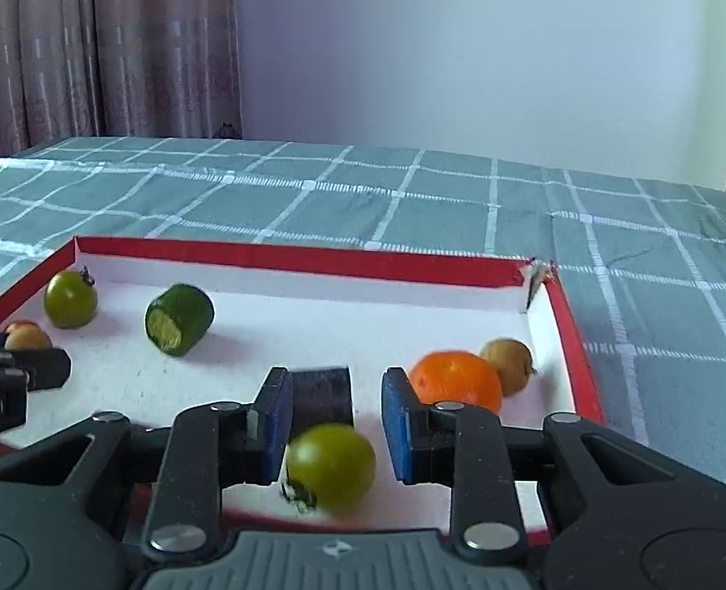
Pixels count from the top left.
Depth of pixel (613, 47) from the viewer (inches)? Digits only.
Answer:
34.8
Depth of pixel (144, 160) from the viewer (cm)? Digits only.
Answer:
62.0
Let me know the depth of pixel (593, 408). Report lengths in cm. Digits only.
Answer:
20.6
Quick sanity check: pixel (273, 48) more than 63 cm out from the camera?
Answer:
Yes
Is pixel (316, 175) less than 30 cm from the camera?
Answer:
No
